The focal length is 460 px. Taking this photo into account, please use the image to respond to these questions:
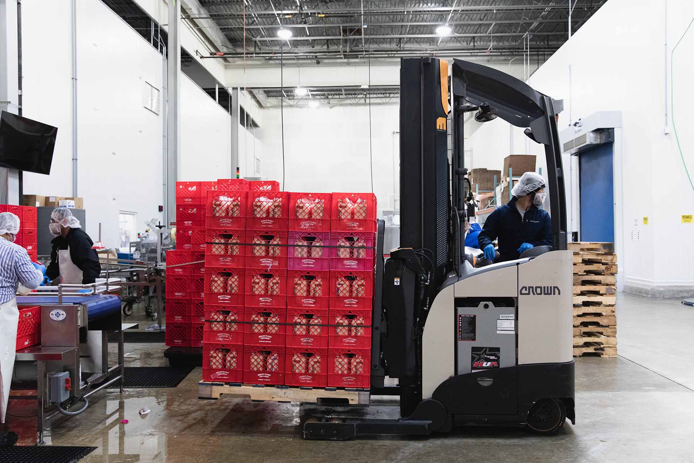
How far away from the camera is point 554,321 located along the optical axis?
3748mm

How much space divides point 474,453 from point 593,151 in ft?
41.2

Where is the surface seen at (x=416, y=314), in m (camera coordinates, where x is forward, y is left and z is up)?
(3.88, -0.59, -0.71)

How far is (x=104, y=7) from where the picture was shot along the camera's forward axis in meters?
11.8

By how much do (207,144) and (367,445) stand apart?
17913 mm

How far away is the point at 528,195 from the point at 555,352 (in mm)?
1566

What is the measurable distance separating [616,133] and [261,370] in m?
12.3

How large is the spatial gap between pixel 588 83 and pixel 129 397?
47.3 feet

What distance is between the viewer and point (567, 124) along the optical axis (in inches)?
598

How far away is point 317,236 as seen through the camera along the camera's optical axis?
3928mm

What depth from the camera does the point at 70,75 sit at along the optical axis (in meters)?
10.6

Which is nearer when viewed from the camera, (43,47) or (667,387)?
(667,387)

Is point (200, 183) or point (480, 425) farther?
point (200, 183)

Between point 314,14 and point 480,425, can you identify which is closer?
point 480,425

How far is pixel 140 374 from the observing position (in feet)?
19.2

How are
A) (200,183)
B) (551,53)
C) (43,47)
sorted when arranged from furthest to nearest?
1. (551,53)
2. (43,47)
3. (200,183)

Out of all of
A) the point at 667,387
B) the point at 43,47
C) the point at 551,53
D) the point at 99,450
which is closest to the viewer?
the point at 99,450

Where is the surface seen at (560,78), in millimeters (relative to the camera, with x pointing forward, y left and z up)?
(15539, -7270, 5193)

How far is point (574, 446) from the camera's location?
12.1 ft

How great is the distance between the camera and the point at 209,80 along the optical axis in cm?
2034

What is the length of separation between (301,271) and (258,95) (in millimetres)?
21514

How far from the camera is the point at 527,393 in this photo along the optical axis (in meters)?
3.76

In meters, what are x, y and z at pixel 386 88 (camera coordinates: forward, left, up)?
(21.39, -1.87, 6.71)
